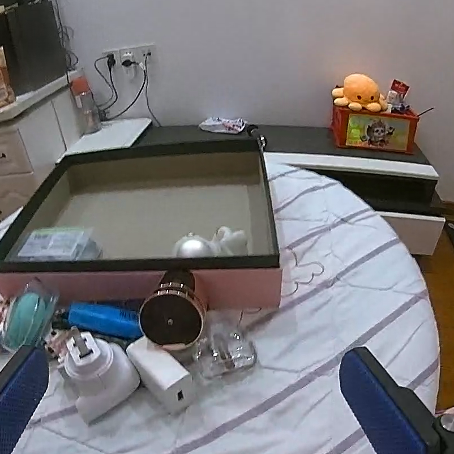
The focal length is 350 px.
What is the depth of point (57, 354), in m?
0.273
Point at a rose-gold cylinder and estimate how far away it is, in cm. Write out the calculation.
Pixel: (171, 317)
Edge pixels: (139, 310), (205, 310)
Size in pixels = 205 - 139 = 66 px
Actual size ~ 4.5 cm
Depth = focal length * actual size / size in pixels = 350 * 4.5 / 66 = 23.9 cm
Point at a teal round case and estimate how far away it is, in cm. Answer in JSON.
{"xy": [29, 317], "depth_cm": 26.4}
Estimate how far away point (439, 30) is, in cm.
93.0
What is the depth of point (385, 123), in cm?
107.9
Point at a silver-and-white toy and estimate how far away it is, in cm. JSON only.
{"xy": [207, 243], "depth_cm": 30.9}
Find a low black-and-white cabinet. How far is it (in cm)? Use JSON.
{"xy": [357, 158], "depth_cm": 111.5}
